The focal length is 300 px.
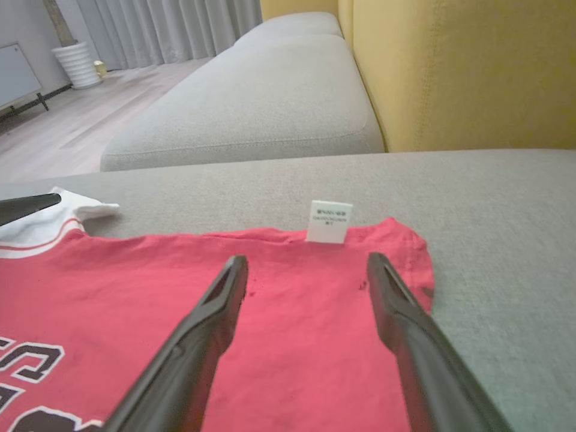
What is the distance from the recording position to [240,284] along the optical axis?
9.7cm

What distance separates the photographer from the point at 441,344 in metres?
0.065

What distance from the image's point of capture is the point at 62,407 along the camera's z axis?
0.151m

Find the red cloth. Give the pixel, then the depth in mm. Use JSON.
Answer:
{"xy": [303, 323], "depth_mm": 171}

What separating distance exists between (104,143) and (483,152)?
1819 mm

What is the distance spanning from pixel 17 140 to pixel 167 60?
211.2 cm

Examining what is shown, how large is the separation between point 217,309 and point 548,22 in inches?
19.25

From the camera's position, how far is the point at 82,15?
336.0 centimetres

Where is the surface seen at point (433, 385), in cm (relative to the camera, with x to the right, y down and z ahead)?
(3.1, 3.6, 5.7)

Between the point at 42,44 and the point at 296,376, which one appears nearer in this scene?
the point at 296,376

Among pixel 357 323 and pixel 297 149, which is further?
pixel 297 149

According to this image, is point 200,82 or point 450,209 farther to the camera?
point 200,82

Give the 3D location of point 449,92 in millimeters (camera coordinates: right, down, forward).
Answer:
(222, -170, 407)

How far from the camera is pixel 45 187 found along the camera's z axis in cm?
41.0

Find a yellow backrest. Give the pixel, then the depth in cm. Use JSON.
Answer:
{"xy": [489, 72], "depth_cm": 38.0}

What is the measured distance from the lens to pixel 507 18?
1.127 feet

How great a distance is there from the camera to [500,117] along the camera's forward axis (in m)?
0.409

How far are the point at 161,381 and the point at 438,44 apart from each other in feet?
1.540

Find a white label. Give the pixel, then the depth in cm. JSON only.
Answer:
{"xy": [329, 221], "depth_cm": 19.0}

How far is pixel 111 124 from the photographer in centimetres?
191.6
